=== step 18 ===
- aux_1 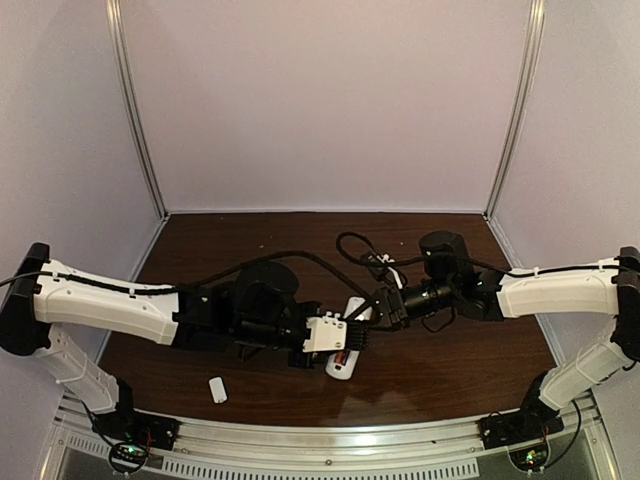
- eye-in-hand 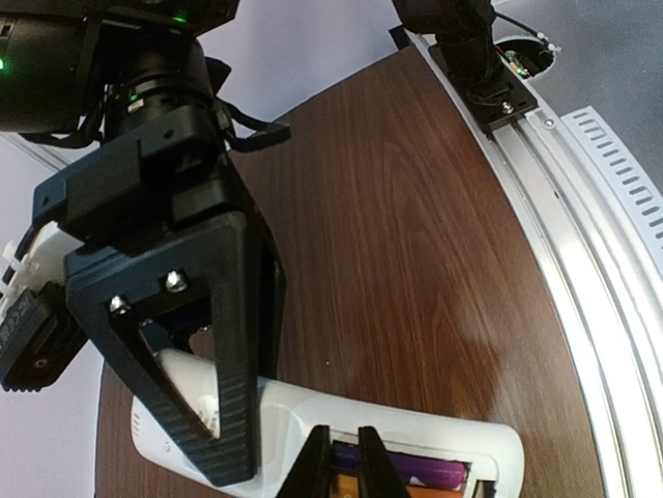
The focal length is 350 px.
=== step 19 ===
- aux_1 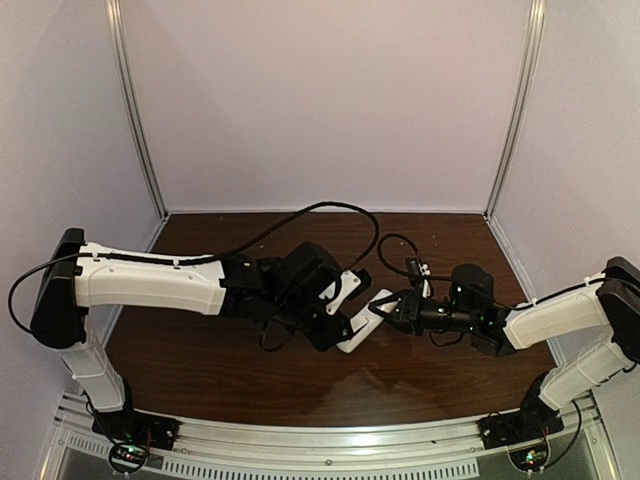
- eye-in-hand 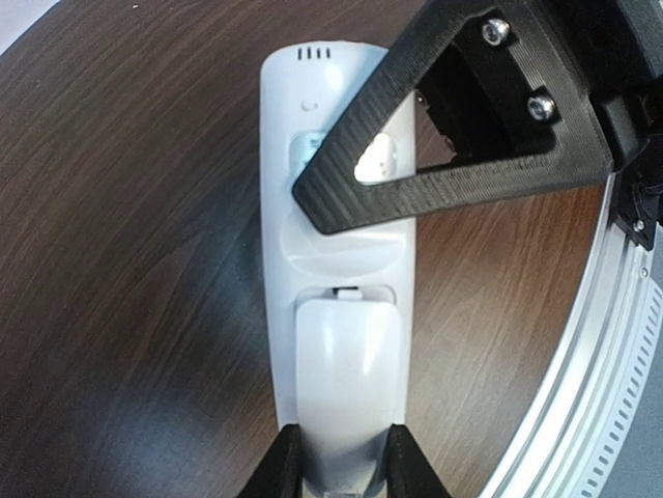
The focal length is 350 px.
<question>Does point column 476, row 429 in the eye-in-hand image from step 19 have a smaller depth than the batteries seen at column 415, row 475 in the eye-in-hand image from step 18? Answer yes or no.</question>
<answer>no</answer>
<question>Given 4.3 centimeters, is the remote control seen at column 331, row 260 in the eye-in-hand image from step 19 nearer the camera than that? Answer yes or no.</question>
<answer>no</answer>
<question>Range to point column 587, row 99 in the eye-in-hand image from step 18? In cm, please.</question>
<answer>26.8</answer>
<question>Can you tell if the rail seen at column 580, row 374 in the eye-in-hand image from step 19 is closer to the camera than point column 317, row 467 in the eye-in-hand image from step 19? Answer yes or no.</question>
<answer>no</answer>
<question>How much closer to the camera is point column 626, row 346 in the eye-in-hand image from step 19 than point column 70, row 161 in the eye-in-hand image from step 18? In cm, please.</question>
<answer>38.0</answer>
